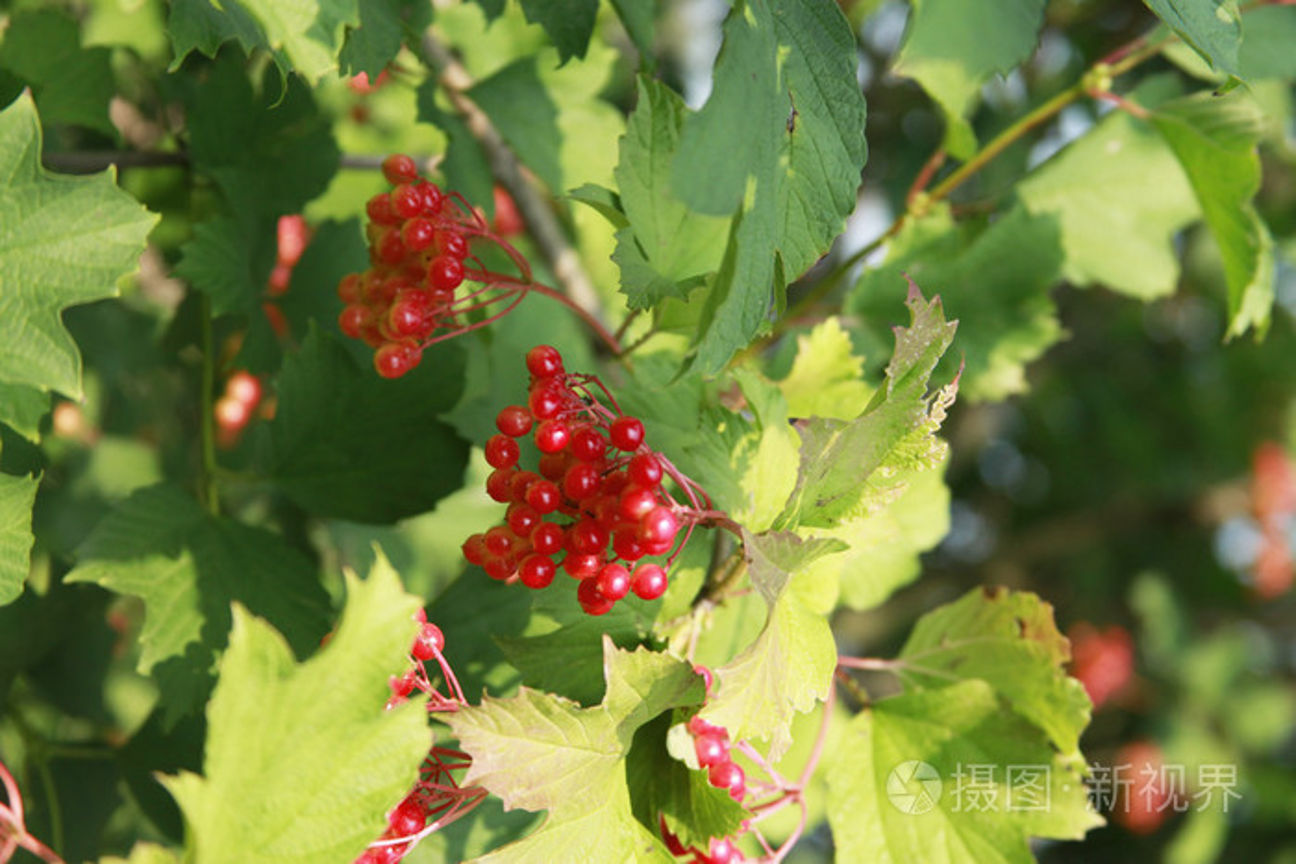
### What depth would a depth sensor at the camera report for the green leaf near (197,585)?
16.7 inches

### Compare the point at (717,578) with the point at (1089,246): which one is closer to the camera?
The point at (717,578)

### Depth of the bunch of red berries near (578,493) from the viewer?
14.5 inches

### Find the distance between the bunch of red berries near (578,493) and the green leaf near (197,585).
4.6 inches

